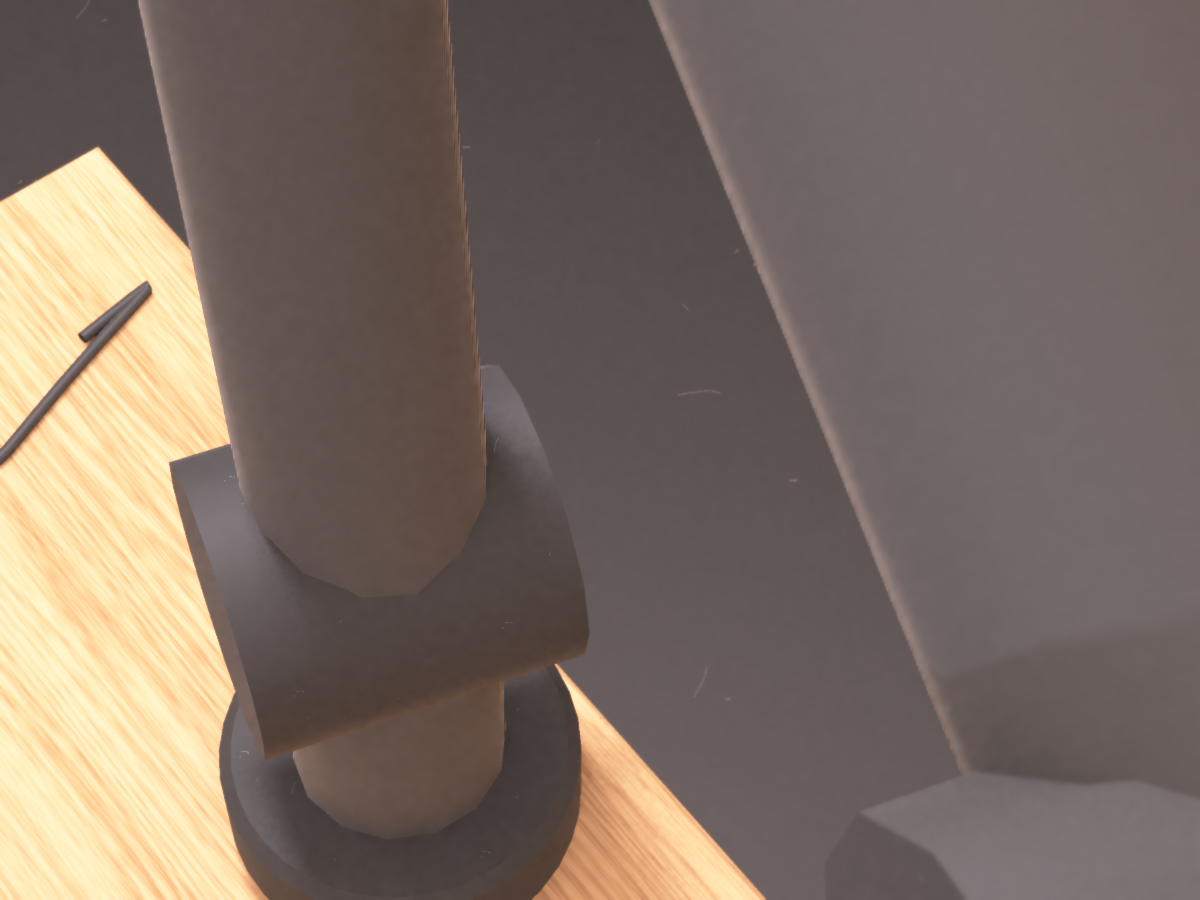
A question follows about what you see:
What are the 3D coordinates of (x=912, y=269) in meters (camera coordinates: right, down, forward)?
(0.026, -0.015, 0.230)

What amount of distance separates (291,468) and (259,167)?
0.351ft

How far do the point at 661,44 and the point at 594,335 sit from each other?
251mm

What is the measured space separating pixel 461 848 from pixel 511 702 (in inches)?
2.01

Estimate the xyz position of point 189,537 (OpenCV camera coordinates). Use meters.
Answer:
(-0.113, 0.024, 0.764)

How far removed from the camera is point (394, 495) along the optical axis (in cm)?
68.2

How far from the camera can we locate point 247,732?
84.6 centimetres

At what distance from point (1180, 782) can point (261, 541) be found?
1.655 ft

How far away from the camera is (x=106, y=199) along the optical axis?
100.4cm

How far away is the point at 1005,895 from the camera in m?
0.216

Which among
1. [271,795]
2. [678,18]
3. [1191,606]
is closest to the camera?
[1191,606]

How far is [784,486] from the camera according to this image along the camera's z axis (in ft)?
5.621

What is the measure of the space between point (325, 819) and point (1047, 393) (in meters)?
0.627

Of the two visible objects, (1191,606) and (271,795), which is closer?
(1191,606)

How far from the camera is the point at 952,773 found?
1.605 m

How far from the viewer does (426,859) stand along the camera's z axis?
823 mm

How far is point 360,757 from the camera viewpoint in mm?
785

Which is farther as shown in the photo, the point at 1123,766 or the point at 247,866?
the point at 247,866

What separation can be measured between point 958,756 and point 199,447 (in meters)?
0.714

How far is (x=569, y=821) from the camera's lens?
84.6cm

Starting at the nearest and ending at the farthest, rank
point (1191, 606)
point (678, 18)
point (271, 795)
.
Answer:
point (1191, 606)
point (678, 18)
point (271, 795)

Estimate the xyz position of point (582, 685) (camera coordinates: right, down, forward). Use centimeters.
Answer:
(-1.0, 13.9, 163.6)
